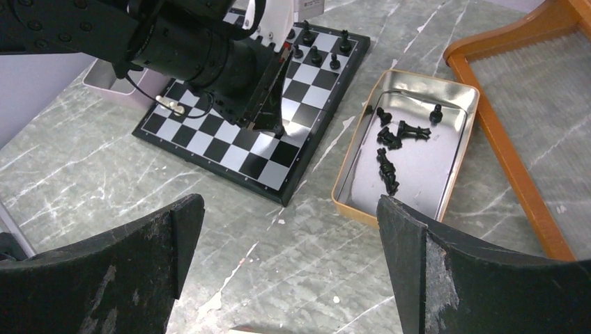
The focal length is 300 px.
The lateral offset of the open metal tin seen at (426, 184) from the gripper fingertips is 15.7 centimetres to the right.
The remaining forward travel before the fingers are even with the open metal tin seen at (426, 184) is 13.7 centimetres.
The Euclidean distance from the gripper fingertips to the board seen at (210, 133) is 32.5 centimetres.
